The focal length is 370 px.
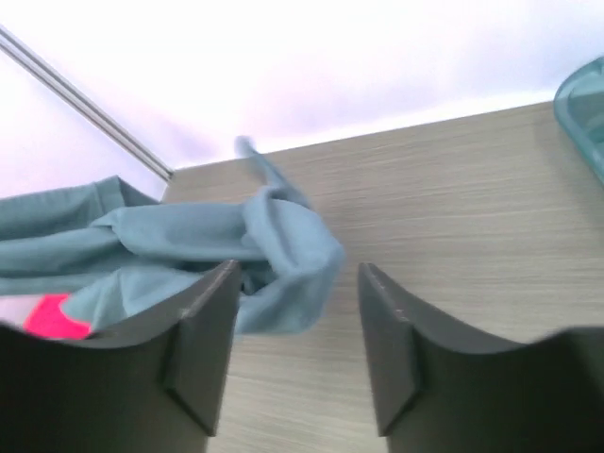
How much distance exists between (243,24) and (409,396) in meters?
0.637

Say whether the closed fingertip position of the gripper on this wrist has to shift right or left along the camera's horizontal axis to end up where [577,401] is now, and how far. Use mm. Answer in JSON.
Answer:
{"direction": "right", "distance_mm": 30}

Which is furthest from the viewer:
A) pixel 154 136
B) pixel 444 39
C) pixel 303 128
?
pixel 154 136

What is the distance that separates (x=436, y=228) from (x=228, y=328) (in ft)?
1.564

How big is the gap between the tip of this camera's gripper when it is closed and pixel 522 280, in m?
0.416

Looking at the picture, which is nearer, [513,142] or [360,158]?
[513,142]

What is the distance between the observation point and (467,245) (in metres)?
0.512

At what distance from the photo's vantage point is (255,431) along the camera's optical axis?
523 mm

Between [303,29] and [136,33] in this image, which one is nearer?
[303,29]

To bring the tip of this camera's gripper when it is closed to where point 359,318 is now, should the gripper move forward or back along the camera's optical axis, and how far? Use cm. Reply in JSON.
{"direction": "forward", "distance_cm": 38.6}

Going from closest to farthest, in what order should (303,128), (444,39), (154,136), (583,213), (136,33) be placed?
1. (583,213)
2. (444,39)
3. (136,33)
4. (303,128)
5. (154,136)

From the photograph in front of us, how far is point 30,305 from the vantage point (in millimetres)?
734

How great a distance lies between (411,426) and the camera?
0.080 metres

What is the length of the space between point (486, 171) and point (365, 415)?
0.390 m

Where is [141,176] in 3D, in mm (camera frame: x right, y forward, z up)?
(-425, 964, 131)

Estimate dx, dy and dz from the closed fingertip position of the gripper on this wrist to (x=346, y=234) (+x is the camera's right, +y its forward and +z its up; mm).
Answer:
(76, 472, 4)

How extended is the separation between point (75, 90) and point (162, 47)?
0.946ft

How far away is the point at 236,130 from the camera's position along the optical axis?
823 mm

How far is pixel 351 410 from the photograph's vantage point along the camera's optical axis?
47.5 cm

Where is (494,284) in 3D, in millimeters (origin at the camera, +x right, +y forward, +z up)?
(244, 470, -75)

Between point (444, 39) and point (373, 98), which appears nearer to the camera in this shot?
point (444, 39)

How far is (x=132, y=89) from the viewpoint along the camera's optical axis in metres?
0.775

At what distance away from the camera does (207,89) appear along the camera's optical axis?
0.732m

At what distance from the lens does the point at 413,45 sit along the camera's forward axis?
562 mm

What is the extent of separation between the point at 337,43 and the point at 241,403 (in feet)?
1.900

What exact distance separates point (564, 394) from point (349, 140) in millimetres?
723

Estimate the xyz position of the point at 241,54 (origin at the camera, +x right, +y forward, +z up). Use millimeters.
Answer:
(-109, 643, 300)
